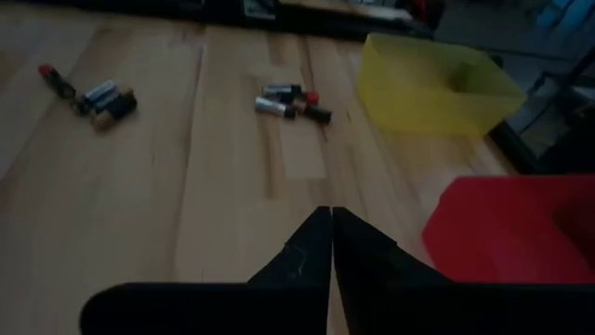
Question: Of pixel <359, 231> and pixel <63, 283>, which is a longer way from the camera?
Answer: Pixel <63, 283>

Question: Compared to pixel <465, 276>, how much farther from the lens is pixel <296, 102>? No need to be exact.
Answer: About 13 cm

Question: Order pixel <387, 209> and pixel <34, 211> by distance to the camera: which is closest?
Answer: Pixel <34, 211>

